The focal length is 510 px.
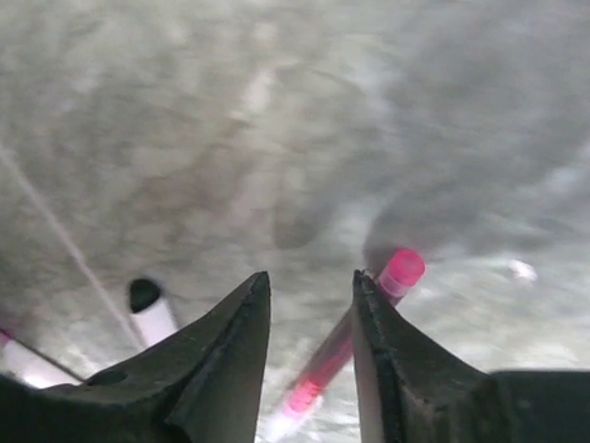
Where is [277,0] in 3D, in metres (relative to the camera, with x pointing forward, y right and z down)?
(0.105, -0.004, -0.045)

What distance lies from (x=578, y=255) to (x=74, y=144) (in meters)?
0.143

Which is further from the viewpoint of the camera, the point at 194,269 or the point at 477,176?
the point at 194,269

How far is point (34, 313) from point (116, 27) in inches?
6.56

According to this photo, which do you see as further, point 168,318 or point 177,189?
point 168,318

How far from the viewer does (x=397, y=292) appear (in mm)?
150

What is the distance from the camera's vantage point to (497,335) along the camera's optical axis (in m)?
0.157

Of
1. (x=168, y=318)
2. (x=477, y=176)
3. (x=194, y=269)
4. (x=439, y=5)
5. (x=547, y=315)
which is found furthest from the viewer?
(x=168, y=318)

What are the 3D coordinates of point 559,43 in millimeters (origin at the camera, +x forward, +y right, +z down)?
(94, 50, -34)

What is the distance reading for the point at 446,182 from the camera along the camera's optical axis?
0.405ft

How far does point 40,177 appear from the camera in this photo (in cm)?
16.9

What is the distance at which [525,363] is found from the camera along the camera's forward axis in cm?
16.1

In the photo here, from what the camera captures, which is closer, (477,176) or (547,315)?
(477,176)

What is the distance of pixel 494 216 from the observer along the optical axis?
0.126 m

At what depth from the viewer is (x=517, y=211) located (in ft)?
0.402

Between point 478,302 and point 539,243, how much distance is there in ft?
0.096

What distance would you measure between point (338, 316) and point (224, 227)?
50mm

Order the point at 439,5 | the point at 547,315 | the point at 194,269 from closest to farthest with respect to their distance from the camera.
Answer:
the point at 439,5
the point at 547,315
the point at 194,269

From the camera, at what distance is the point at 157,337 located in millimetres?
202

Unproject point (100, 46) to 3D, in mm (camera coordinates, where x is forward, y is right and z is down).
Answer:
(127, -47, -43)

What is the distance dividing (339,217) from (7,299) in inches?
6.89

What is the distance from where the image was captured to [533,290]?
0.456 ft

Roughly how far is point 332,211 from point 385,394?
8.0 centimetres
